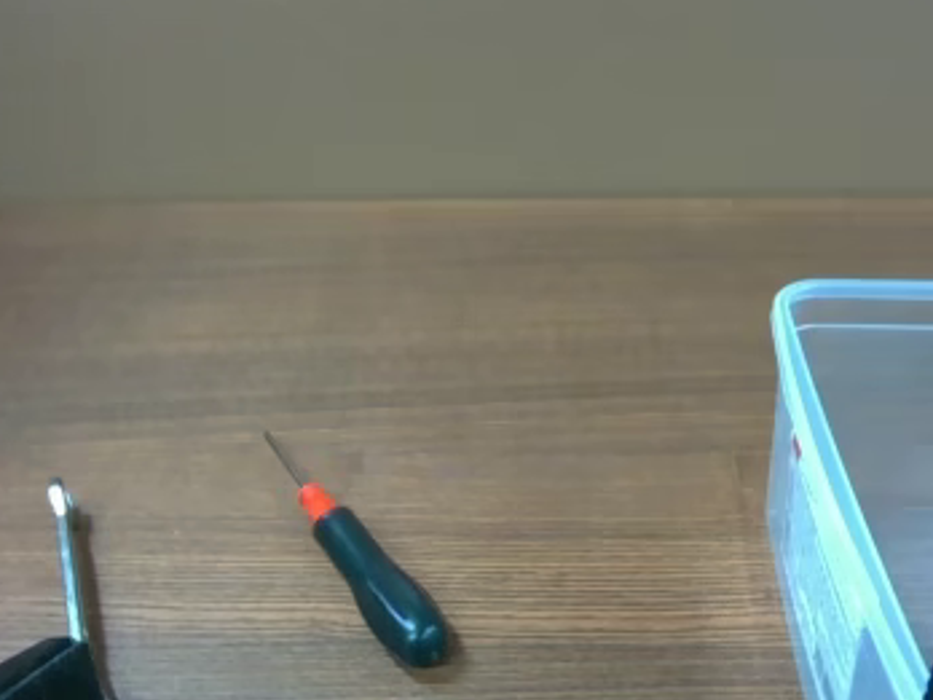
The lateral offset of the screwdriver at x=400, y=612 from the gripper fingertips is 3.9 centimetres to the left.
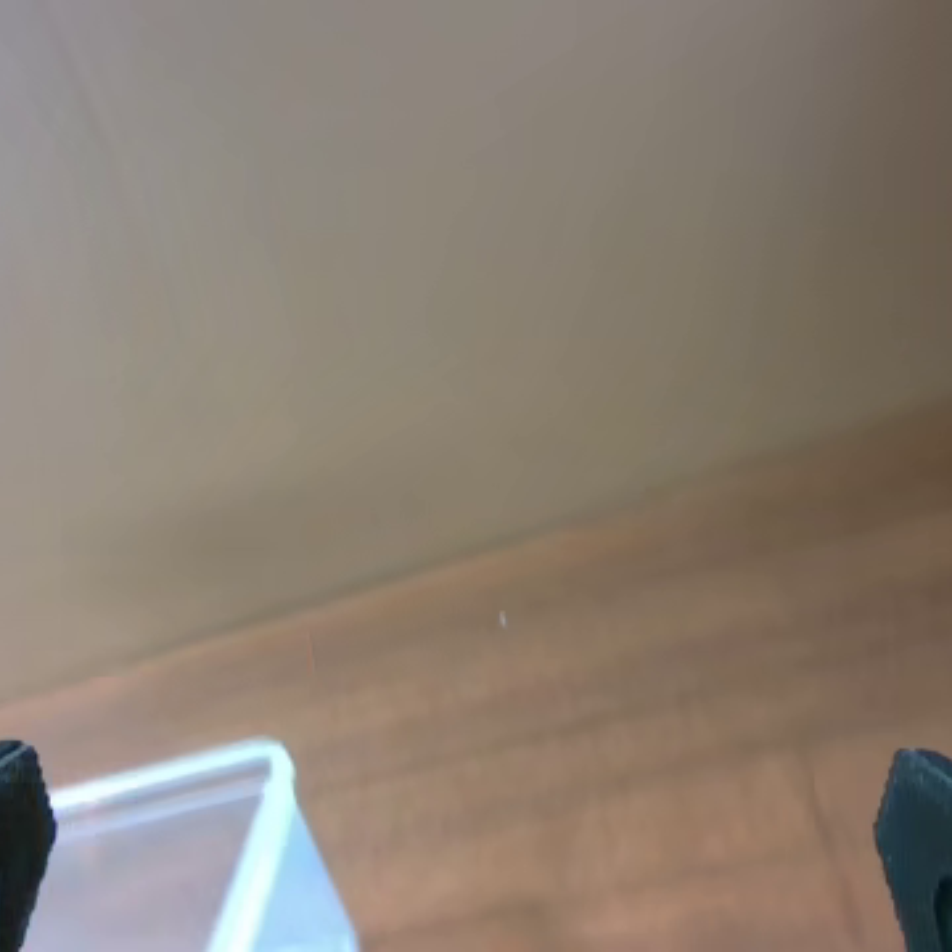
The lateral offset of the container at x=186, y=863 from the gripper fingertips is 11.6 centimetres to the left.
